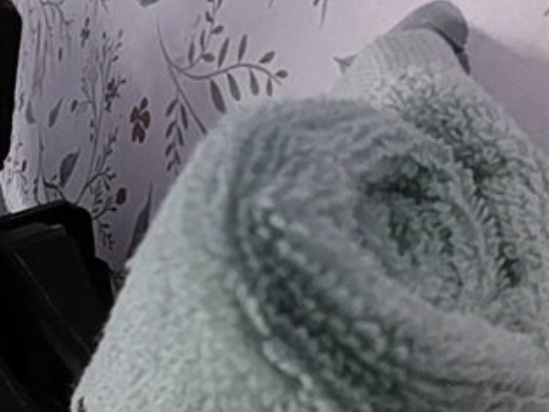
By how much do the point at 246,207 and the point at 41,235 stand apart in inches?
4.79

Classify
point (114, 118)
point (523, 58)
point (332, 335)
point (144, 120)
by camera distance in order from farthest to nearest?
point (114, 118) → point (144, 120) → point (523, 58) → point (332, 335)

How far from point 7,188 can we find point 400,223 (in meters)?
0.37

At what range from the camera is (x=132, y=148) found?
20.8 centimetres

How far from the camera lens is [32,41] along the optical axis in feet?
1.19

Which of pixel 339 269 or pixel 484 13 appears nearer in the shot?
pixel 339 269

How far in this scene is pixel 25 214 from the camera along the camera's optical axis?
0.18m

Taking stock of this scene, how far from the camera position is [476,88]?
79 millimetres

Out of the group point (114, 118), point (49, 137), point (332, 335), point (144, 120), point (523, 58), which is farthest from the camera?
point (49, 137)

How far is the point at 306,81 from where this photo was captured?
0.432ft

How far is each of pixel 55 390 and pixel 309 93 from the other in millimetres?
105

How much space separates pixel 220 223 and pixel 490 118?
40 mm

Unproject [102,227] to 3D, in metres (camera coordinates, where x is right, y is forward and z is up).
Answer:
(-0.067, 0.226, -0.009)

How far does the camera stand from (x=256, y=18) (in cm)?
15.0

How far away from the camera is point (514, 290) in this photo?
68 millimetres

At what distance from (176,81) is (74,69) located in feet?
0.38

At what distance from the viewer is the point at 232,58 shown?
15.8 centimetres

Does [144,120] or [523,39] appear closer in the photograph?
[523,39]

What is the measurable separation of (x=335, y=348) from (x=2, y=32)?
0.382ft

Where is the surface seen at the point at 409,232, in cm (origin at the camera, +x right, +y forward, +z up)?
(1.6, 6.8, -0.3)

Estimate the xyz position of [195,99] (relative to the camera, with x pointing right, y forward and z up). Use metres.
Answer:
(-0.023, 0.173, 0.031)

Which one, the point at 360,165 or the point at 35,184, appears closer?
the point at 360,165

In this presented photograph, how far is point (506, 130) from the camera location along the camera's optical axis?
76 millimetres
